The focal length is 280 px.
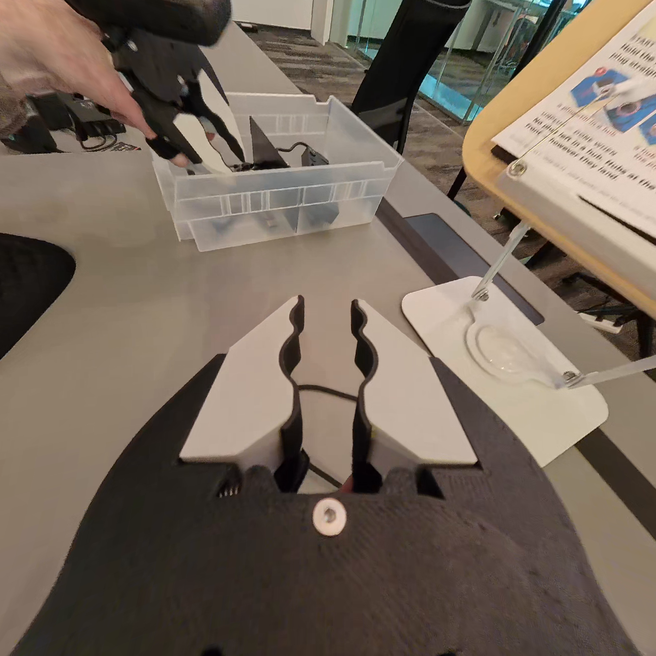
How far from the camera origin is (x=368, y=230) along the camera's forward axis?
0.436 meters

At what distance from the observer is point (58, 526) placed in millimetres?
188

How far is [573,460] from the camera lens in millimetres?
274

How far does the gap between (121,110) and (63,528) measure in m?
0.341

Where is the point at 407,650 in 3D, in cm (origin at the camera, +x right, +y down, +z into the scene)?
(1.1, 4.3, 3.7)

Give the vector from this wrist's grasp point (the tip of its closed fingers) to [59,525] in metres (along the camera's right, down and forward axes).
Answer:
(-0.184, 0.150, 0.035)

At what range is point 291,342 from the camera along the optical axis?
101 mm

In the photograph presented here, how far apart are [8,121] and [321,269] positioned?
0.322 metres

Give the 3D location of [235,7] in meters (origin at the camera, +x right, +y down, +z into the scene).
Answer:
(-1.174, -4.054, 3.483)

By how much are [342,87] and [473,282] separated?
370.2cm

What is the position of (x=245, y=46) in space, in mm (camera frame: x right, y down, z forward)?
(-309, -1057, 1035)

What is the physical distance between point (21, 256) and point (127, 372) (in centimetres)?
17.7

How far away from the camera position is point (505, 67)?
12.684 feet

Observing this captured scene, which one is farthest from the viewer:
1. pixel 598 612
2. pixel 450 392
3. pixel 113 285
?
pixel 113 285

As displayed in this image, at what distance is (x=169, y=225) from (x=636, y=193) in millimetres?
459

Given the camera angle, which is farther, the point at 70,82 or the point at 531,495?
the point at 70,82

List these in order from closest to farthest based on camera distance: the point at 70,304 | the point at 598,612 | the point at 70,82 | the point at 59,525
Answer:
the point at 598,612, the point at 59,525, the point at 70,82, the point at 70,304

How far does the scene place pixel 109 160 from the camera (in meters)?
0.426

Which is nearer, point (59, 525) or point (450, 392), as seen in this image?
point (450, 392)

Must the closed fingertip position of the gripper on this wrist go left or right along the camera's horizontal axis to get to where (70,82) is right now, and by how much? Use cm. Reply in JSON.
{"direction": "left", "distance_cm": 21.7}

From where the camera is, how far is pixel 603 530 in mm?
243

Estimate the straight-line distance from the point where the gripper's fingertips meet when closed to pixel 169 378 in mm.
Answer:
191

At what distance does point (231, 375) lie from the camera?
0.280 ft

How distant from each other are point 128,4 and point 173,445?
0.296 meters

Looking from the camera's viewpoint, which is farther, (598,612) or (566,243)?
(566,243)

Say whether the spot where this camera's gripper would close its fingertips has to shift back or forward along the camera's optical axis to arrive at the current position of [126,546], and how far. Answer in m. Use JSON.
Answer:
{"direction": "back", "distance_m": 0.104}

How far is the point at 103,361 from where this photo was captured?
0.255 m
